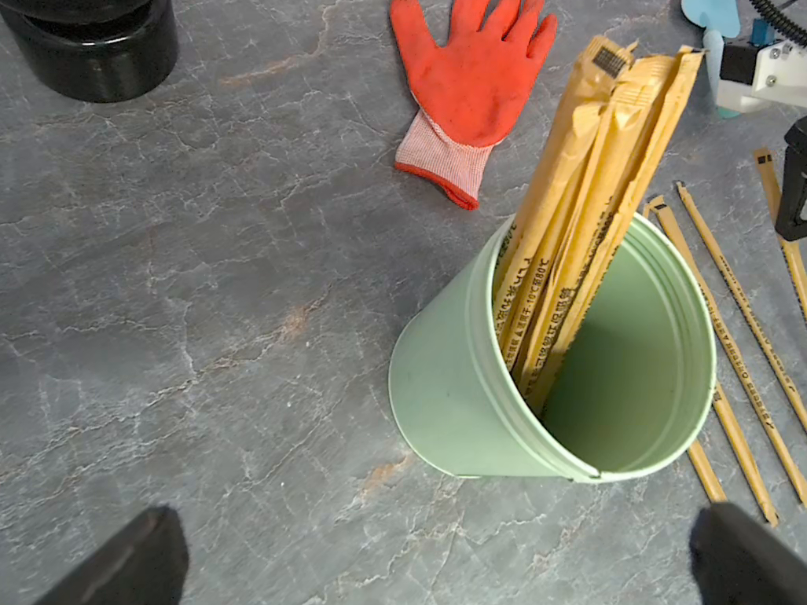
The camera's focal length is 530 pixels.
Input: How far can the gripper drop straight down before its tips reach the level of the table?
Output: About 22.6cm.
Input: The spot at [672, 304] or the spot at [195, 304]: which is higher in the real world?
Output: The spot at [672, 304].
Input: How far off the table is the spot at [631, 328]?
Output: About 13.6cm.
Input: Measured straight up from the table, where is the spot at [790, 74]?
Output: About 13.2cm.
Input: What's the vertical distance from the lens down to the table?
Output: About 32.8cm.
